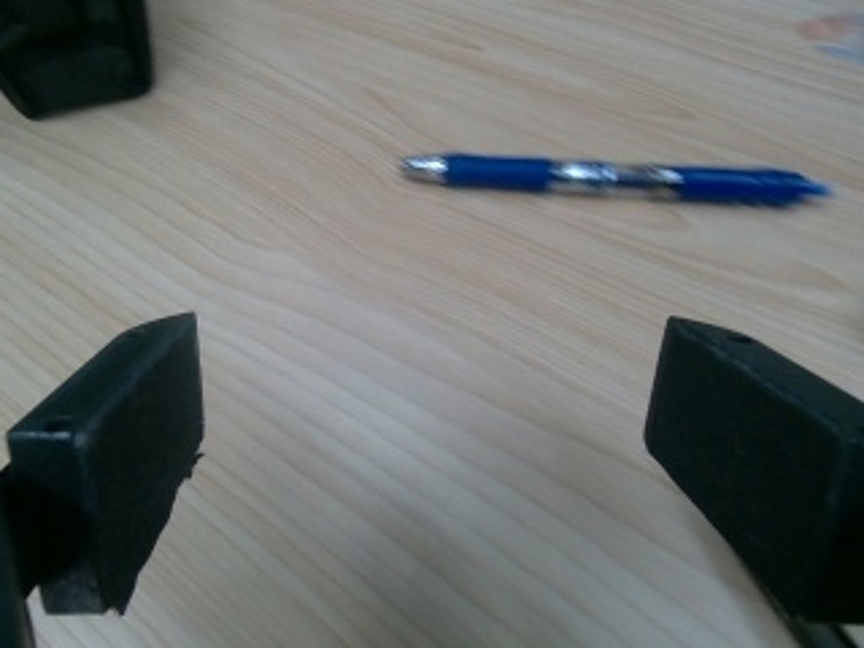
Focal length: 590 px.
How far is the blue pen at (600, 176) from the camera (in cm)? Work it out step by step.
Real span: about 14.7 cm
Opposite edges: (403, 164), (826, 191)
Apparent span = sqrt((826 - 403)^2 + (191 - 164)^2) = 424 px
Distance from the camera = focal length * real span / apparent span = 590 * 14.7 / 424 = 20.5 cm
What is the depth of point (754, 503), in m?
0.08
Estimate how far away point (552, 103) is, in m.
0.25
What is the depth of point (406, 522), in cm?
14.5
